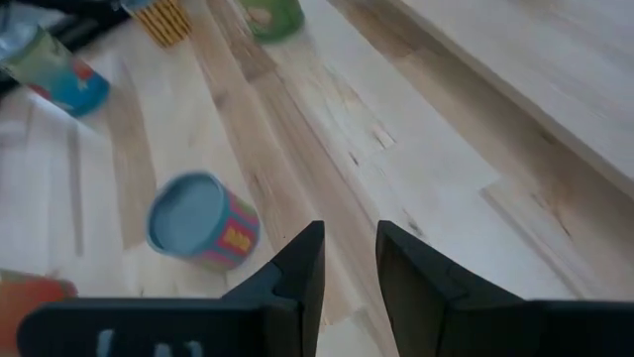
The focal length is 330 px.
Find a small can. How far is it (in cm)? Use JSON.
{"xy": [203, 223], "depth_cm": 22.7}
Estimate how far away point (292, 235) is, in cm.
25.9
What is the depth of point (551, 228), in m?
0.210
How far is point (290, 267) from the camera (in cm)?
7.3
